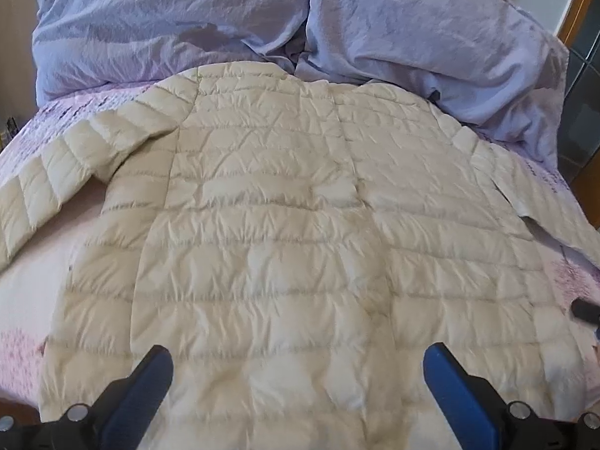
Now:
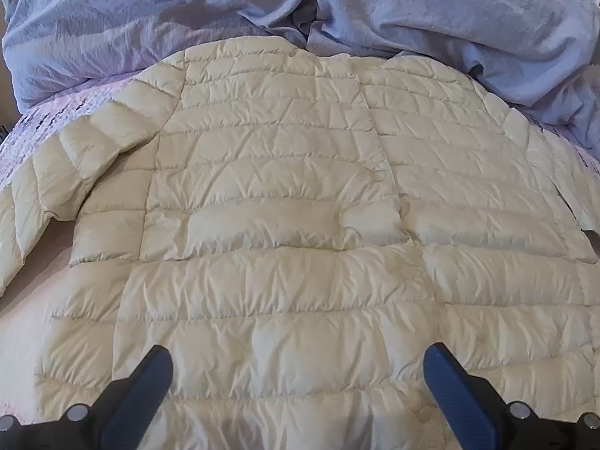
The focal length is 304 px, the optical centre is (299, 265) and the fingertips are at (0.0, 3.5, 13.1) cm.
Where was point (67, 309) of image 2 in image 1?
[101, 238]
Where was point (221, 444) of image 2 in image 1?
[219, 330]
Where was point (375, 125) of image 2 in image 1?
[343, 133]
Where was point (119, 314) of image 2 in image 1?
[146, 241]
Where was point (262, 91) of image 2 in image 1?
[259, 103]
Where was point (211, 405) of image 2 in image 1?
[213, 303]
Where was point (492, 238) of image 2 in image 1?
[428, 208]
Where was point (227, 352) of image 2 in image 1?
[230, 265]
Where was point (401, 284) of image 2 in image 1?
[355, 228]
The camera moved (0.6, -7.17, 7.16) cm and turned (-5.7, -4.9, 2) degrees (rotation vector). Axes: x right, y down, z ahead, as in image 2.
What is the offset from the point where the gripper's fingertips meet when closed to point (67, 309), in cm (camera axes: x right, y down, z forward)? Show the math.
Match in image 1: (101, 238)
Lens distortion: too large to triangulate
Depth by eye ≈ 16.5 cm
Right of the camera ≈ -16.2 cm
Down from the camera ≈ 3.1 cm
From the fingertips = (right, down, depth) − fingertips = (-16.2, 3.1, 16.5) − (0.0, 3.5, 13.1) = (-16.2, -0.4, 3.4) cm
Between the fingers? no
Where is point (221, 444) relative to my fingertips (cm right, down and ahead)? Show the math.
Match in image 1: (219, 330)
Lens distortion: too large to triangulate
Depth by eye ≈ 14.3 cm
Right of the camera ≈ -4.3 cm
Down from the camera ≈ 9.9 cm
From the fingertips = (right, down, depth) − fingertips = (-4.3, 9.9, 14.3) − (0.0, 3.5, 13.1) = (-4.3, 6.4, 1.2) cm
Between the fingers? no
